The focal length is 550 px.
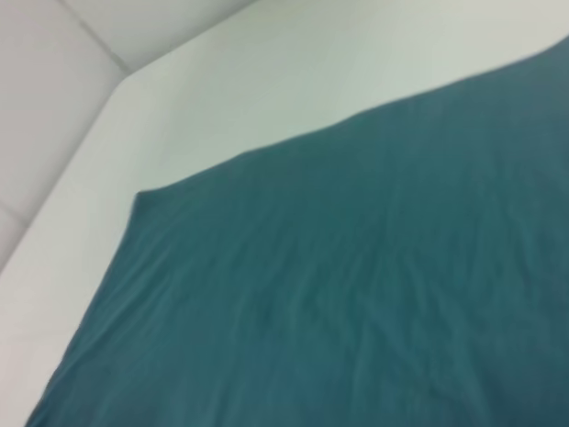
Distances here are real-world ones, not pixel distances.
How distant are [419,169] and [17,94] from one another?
783 millimetres

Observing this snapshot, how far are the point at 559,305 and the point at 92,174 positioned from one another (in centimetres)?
76.4

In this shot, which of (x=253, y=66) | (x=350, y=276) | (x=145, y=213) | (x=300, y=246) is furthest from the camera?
(x=253, y=66)

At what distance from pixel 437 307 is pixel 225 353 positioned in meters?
0.176

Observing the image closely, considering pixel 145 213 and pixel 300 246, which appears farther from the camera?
pixel 145 213

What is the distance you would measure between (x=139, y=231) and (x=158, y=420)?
27.4 centimetres

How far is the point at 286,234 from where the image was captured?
492mm

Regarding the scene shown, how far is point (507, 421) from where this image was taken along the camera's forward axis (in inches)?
11.08

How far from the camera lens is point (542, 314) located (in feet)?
1.010

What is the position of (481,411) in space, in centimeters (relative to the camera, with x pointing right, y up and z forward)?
(10.3, -10.4, 29.2)

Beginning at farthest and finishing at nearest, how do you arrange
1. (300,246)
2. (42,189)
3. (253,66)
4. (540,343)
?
(42,189), (253,66), (300,246), (540,343)

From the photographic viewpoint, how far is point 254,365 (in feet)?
1.354

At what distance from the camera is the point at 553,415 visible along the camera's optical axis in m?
0.270

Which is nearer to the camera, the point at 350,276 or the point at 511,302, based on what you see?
the point at 511,302

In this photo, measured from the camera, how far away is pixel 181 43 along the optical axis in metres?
1.064

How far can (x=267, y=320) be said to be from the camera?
1.431ft

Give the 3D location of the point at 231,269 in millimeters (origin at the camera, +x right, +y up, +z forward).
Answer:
(-48, -51, 507)

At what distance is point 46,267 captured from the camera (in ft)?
2.523

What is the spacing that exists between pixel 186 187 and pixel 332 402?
0.379m

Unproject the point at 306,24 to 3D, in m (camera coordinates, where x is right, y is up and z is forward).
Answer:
(0.030, 0.260, 0.769)

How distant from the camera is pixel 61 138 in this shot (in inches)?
39.81

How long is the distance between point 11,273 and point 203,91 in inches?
15.45

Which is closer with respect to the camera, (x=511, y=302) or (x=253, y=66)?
(x=511, y=302)
